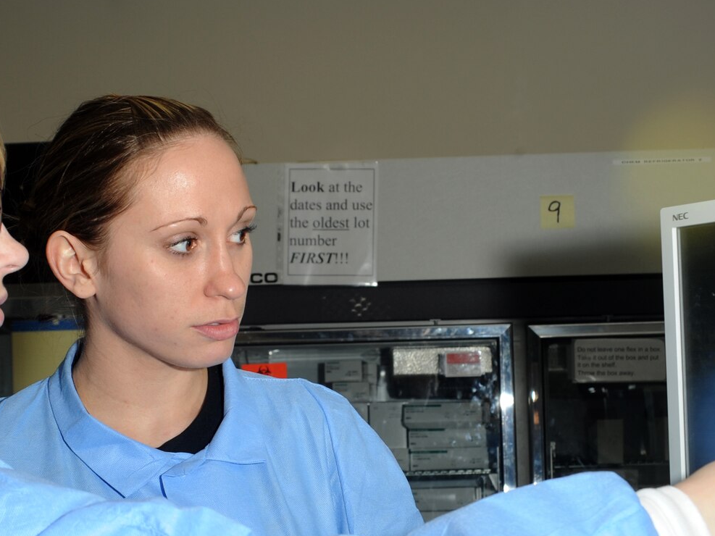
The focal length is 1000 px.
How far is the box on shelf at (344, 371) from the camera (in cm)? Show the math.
Opposite edges: (320, 372), (364, 368)
Actual size ≈ 14.8 cm
Apparent size = √((364 − 320)² + (372 − 368)²) = 44 px
Distance from the camera = focal length × actual size ÷ apparent size = 1000 × 14.8 ÷ 44 = 336.4 cm
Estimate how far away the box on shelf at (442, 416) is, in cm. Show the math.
Opposite edges: (402, 416), (482, 413)
Actual size ≈ 26.5 cm
Apparent size = √((482 − 402)² + (416 − 413)²) = 80 px
Distance from the camera = focal length × actual size ÷ apparent size = 1000 × 26.5 ÷ 80 = 331.2 cm
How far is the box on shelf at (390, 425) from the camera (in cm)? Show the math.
Opposite edges: (390, 400), (390, 449)
Actual size ≈ 15.9 cm
Apparent size = 449 − 400 = 49 px
Distance from the camera = focal length × actual size ÷ apparent size = 1000 × 15.9 ÷ 49 = 324.5 cm
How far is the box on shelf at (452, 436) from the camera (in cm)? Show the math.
Opposite edges: (407, 441), (486, 435)
Actual size ≈ 25.9 cm
Apparent size = √((486 − 407)² + (441 − 435)²) = 79 px
Distance from the camera = focal length × actual size ÷ apparent size = 1000 × 25.9 ÷ 79 = 327.8 cm
